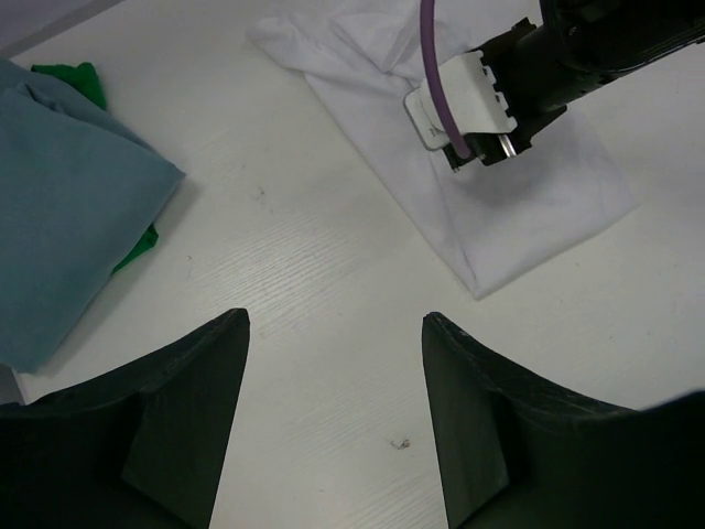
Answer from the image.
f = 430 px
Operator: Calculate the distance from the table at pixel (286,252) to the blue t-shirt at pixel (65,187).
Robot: Roughly 20.2 centimetres
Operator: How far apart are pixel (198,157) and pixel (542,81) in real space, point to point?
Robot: Roughly 32.5 centimetres
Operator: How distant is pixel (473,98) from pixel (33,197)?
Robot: Roughly 36.8 centimetres
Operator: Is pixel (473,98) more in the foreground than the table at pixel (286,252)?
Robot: Yes
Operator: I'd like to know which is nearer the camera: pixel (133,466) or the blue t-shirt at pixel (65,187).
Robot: Pixel (133,466)
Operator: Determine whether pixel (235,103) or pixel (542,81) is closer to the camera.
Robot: Pixel (542,81)
